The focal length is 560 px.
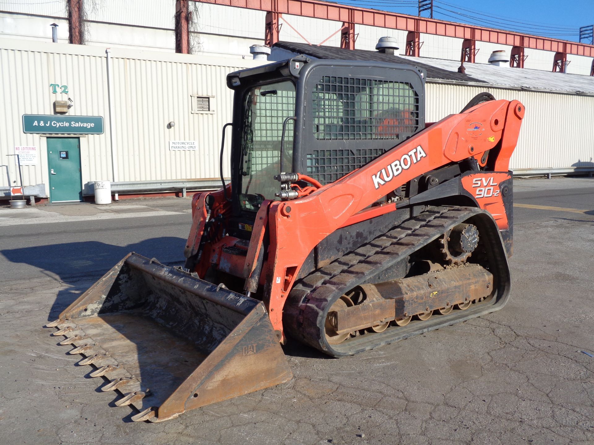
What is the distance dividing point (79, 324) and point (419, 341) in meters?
3.28

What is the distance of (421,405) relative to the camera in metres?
3.90

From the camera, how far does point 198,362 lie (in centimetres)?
450

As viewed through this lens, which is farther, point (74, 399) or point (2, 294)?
point (2, 294)

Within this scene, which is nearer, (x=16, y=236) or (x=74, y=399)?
(x=74, y=399)

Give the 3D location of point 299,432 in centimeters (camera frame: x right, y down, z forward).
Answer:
(1, 133, 353)

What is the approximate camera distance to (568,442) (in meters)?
3.41

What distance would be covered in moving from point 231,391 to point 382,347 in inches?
63.6

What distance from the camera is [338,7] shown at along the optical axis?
35.6 m

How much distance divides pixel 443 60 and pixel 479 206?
31420 millimetres

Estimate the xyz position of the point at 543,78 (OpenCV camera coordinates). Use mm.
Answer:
(14404, -8447, 32562)

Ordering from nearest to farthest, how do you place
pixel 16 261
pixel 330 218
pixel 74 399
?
pixel 74 399 < pixel 330 218 < pixel 16 261

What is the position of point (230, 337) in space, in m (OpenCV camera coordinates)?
(-0.47, 0.80, 3.88)

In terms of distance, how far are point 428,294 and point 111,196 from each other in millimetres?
14773

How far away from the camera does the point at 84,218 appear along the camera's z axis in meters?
13.8

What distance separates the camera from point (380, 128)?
5.55 metres

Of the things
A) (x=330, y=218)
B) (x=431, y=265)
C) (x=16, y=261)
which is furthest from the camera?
(x=16, y=261)

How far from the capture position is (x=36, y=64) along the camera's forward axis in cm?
1659

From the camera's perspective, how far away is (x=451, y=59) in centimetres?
4322

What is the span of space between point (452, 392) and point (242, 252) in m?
2.30

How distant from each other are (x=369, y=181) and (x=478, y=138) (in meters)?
1.73

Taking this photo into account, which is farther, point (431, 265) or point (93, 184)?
point (93, 184)

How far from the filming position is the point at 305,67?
493 centimetres
